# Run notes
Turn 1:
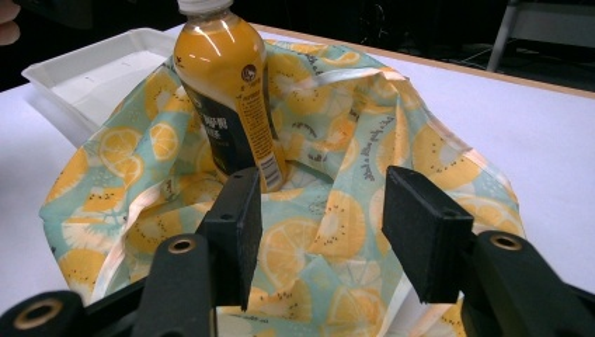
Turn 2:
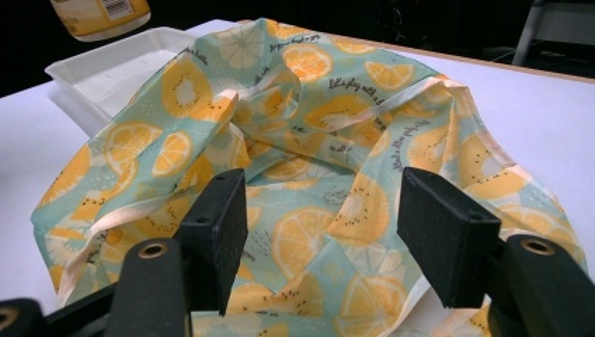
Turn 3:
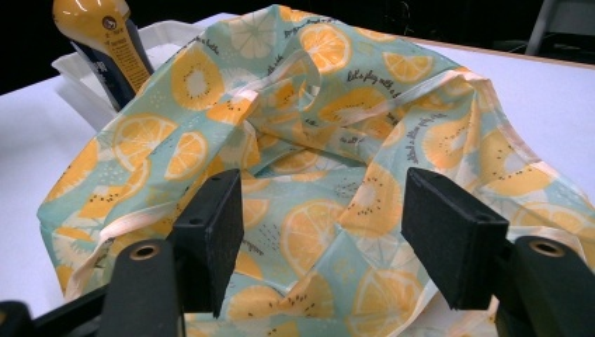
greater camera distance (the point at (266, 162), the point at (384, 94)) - the point at (266, 162)
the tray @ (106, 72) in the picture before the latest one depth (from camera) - 52 cm
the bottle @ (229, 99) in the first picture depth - 20 cm
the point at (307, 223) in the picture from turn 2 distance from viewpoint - 19 cm
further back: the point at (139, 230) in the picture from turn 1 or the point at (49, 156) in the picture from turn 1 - the point at (49, 156) in the picture from turn 1
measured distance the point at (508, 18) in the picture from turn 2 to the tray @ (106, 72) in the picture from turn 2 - 201 cm
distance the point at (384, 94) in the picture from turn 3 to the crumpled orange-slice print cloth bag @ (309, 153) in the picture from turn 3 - 8 cm
